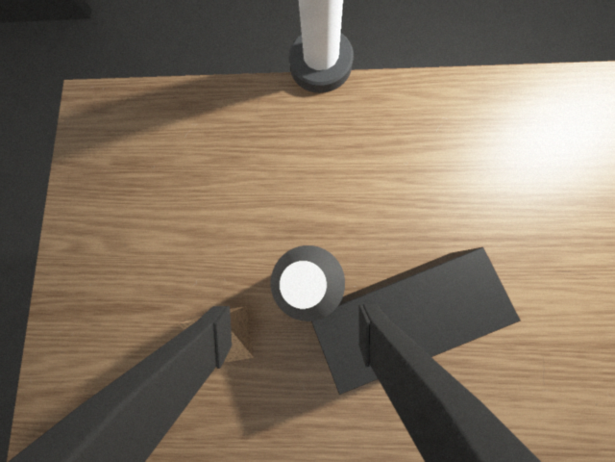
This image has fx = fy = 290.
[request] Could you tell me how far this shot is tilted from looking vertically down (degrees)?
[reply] 9
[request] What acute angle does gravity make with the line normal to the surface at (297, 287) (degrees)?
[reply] 0
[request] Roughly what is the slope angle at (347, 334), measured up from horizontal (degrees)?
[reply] 0
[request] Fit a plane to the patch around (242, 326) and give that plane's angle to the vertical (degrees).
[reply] 0
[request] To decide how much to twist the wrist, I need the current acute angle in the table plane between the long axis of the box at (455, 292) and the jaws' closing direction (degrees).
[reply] 21
